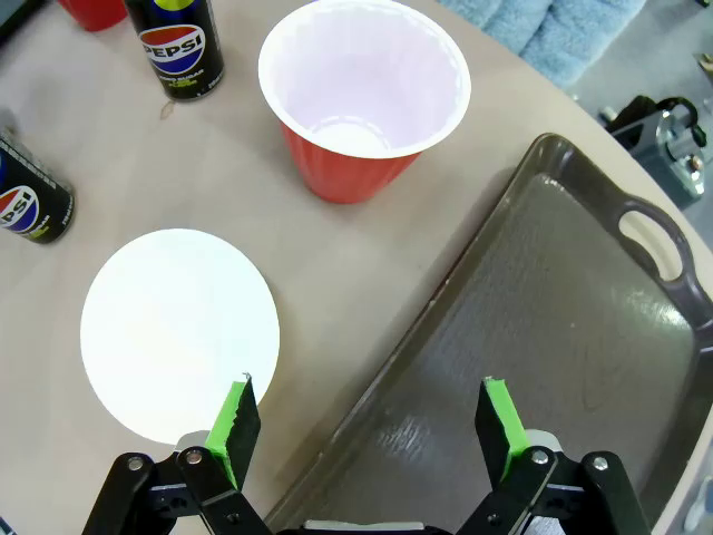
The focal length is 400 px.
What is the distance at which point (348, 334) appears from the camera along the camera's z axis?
249mm

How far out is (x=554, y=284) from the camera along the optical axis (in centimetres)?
27.1

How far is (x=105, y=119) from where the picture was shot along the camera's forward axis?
25.0 centimetres

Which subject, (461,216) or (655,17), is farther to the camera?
(655,17)

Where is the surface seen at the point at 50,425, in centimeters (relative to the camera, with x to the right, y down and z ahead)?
(-22.0, 10.5, 21.0)

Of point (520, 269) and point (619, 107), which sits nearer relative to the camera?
point (520, 269)

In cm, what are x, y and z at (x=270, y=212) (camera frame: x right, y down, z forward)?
(-6.0, -4.2, 25.5)

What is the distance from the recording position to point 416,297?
0.849 feet

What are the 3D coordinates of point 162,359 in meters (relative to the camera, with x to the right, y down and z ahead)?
(-0.109, 0.045, 0.199)

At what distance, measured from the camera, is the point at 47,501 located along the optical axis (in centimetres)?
19.8

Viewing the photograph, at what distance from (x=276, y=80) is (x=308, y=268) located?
0.387 feet

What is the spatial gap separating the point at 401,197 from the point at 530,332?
5.08 inches

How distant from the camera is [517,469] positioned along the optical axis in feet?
0.275

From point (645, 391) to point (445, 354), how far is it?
18.9 centimetres

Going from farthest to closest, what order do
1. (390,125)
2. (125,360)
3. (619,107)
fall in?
(619,107), (390,125), (125,360)

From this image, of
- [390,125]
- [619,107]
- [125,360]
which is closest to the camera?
[125,360]

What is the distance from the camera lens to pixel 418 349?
0.818 ft

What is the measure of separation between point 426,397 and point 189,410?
14.2cm

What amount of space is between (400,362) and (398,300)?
4.0 cm

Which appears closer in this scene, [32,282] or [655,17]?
[32,282]

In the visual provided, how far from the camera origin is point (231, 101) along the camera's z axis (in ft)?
0.867

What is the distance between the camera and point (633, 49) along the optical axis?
1.508m

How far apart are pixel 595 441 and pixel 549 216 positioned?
17.7 centimetres
